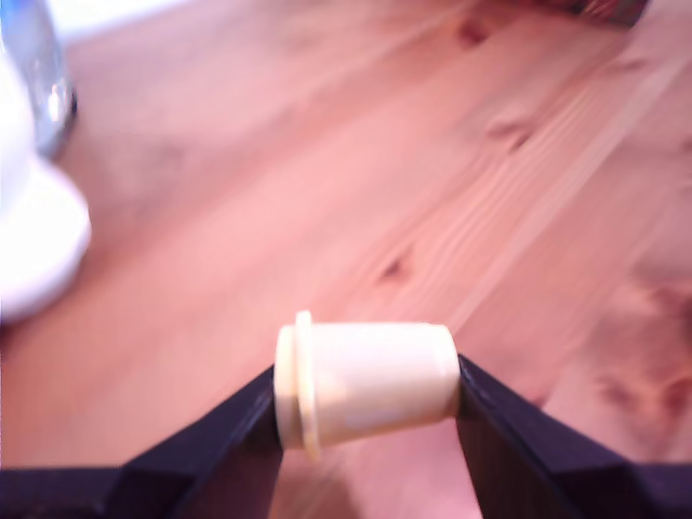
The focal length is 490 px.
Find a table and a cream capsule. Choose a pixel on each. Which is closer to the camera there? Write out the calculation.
Table: pixel (454, 163), depth ≈ 30.2 cm
Cream capsule: pixel (366, 384), depth ≈ 10.5 cm
Depths: 10.5 < 30.2
Closer: cream capsule
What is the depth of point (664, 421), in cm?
20.0
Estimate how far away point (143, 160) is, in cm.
28.9
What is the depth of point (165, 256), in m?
0.243
